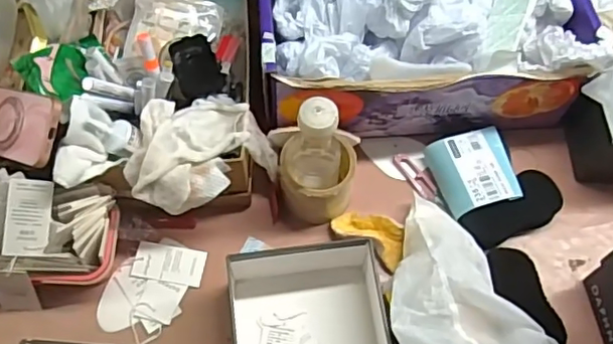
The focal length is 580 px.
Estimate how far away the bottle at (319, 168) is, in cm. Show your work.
Opposite edges: (330, 99), (304, 223)
Real span ≈ 14.1 cm
Span in the image = sqrt((330 - 304)^2 + (223 - 99)^2) = 127 px
Distance from the camera = focal length * real span / span in the image = 580 * 14.1 / 127 = 64.4 cm
